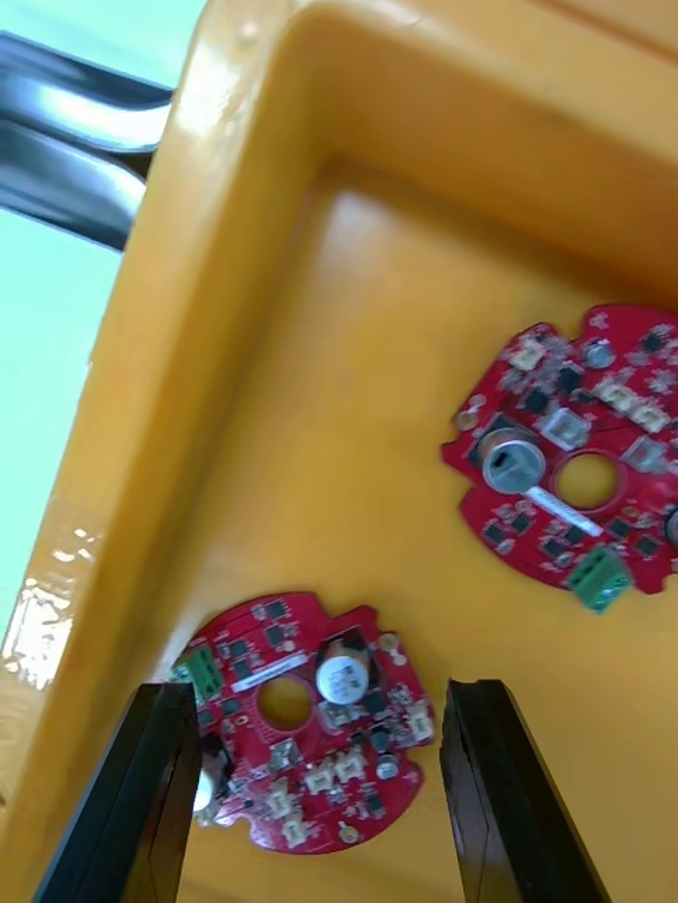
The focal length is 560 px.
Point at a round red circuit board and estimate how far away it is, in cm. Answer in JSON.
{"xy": [302, 728], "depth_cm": 18.8}
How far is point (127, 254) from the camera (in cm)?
11.2
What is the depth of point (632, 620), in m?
0.185
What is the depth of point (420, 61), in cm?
10.6
